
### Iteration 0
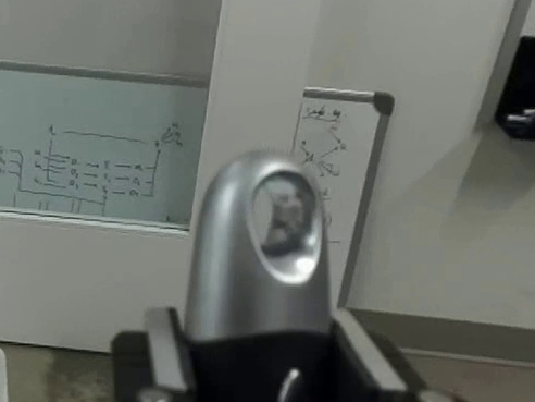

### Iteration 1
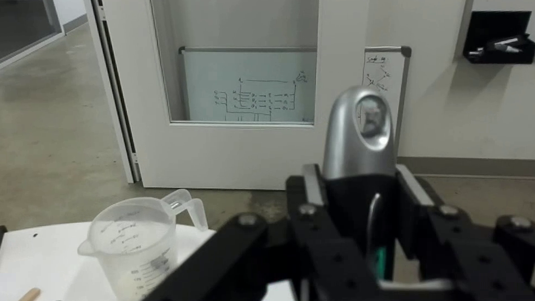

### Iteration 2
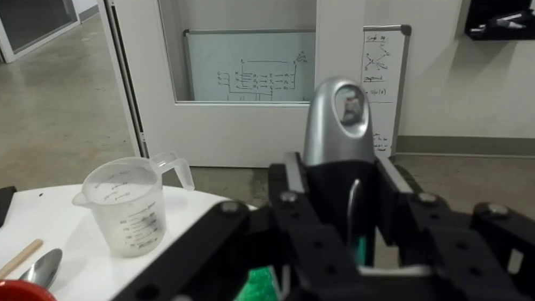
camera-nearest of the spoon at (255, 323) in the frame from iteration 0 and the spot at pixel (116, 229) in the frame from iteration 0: the spoon at (255, 323) in the frame from iteration 0
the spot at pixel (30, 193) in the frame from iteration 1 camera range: 1.90 metres
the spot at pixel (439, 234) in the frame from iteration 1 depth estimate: 0.12 metres
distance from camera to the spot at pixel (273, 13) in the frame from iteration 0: 1.51 metres
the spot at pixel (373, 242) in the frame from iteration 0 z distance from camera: 1.93 metres
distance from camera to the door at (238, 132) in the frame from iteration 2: 1.79 metres
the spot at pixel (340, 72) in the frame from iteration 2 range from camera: 1.59 metres
